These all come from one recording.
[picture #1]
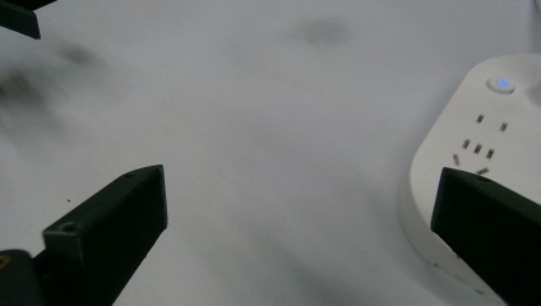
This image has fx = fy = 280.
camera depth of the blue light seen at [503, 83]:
0.185 meters
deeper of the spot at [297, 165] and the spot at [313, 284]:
The spot at [297, 165]
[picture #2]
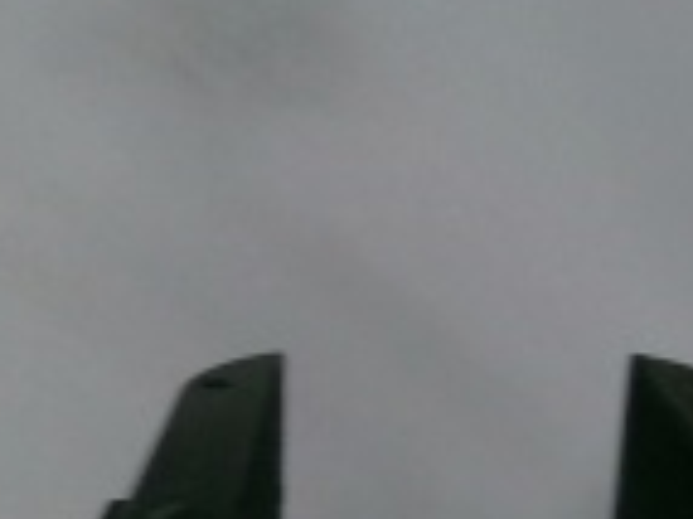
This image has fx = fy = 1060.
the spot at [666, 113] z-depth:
0.272 meters
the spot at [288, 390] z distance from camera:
0.221 meters
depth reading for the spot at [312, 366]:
0.224 meters
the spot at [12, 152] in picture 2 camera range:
0.245 meters
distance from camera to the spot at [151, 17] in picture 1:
0.377 meters
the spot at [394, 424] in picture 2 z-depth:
0.219 meters
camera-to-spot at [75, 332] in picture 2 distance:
0.223 meters
